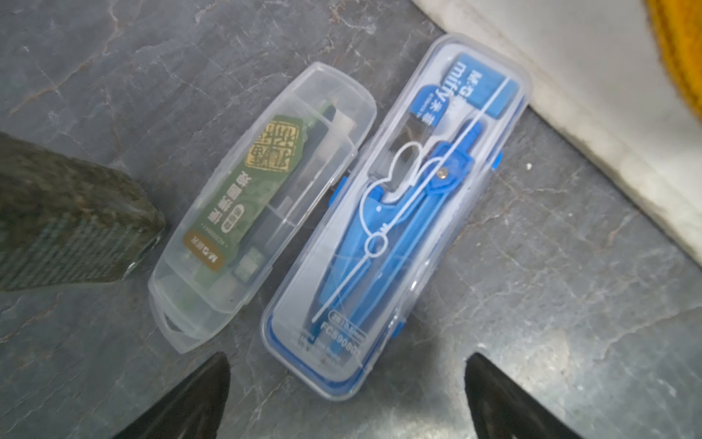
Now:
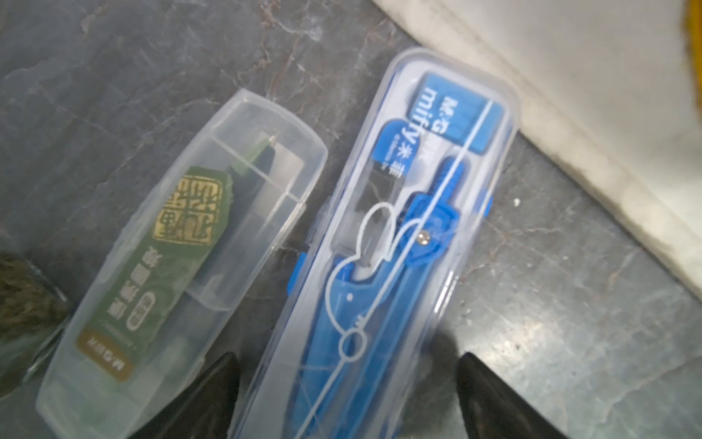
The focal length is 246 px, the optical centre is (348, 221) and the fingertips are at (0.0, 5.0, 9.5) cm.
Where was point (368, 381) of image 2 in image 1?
[385, 275]
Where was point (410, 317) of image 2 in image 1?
[425, 232]
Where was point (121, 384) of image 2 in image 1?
[214, 274]
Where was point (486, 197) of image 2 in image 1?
[496, 151]
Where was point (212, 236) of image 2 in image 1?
[289, 165]
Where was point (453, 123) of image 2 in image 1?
[476, 91]
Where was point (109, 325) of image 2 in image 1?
[208, 228]
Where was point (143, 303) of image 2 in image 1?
[235, 213]
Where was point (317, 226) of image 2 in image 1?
[360, 158]
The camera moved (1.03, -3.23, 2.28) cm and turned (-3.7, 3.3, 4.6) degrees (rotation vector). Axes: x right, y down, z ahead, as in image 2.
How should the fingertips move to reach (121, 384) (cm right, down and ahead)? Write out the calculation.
Same point in image 1: (214, 274)
Lens distortion: small
Corrected for the turn = (214, 274) rotated by (3.7, -3.3, -4.6) degrees = (201, 270)
Disparity in y = 270 - 384 = -114 px
Pixels from centre = 270 - 221 = 49 px
Depth = (focal length · move down - pixels from centre · move ahead) / disparity = (246 · (-3.23) - 49 · 2.28) / (-114) = (-794.58 - 111.72) / (-114) = -906.3 / (-114) = 7.9 cm
Right of the camera ≈ -7.3 cm
Down from the camera ≈ 4.9 cm
Offset = (right, down, depth) - fingertips = (-7.3, 4.9, 7.9) - (0.0, 5.0, 9.5) = (-7.3, -0.1, -1.6) cm
Would the fingertips close on that exact spot? no
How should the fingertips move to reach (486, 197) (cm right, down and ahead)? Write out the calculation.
Same point in image 1: (496, 151)
Lens distortion: small
Corrected for the turn = (496, 151) rotated by (3.7, -3.3, -4.6) degrees = (474, 125)
Disparity in y = 125 - 197 = -72 px
Pixels from centre = 125 - 221 = -96 px
Depth = (focal length · move down - pixels from centre · move ahead) / disparity = (246 · (-3.23) - (-96) · 2.28) / (-72) = (-794.58 - (-218.88)) / (-72) = -575.7 / (-72) = 8.0 cm
Right of the camera = (x - centre x) · depth / focal length = (486 - 348) · 8.0 / 246 = 4.5 cm
Down from the camera = (y - centre y) · depth / focal length = (197 - 221) · 8.0 / 246 = -0.8 cm
Offset = (right, down, depth) - fingertips = (4.5, -0.8, 8.0) - (0.0, 5.0, 9.5) = (4.5, -5.8, -1.5) cm
Would the fingertips close on that exact spot? no
